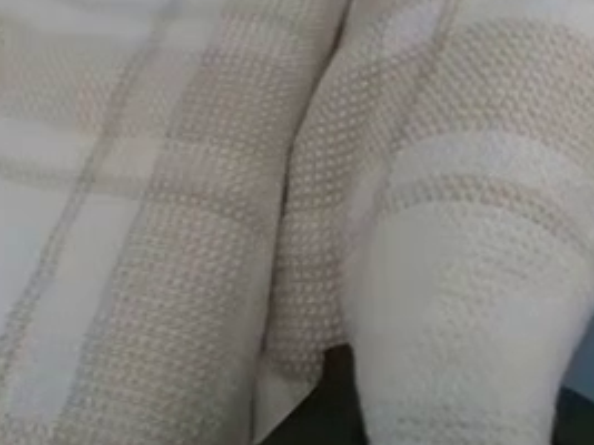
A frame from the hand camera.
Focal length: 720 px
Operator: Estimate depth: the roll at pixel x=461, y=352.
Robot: 7.7 centimetres
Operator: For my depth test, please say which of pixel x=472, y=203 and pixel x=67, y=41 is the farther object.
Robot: pixel x=67, y=41
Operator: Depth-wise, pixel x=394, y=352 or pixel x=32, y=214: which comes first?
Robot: pixel x=394, y=352
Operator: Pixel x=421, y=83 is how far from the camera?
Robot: 10.0 centimetres
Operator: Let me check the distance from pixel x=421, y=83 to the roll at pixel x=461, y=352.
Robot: 4.0 centimetres
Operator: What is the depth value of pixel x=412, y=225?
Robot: 8.8 centimetres
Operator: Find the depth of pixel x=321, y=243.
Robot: 10.8 centimetres
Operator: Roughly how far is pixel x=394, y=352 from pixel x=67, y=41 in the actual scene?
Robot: 8.5 centimetres
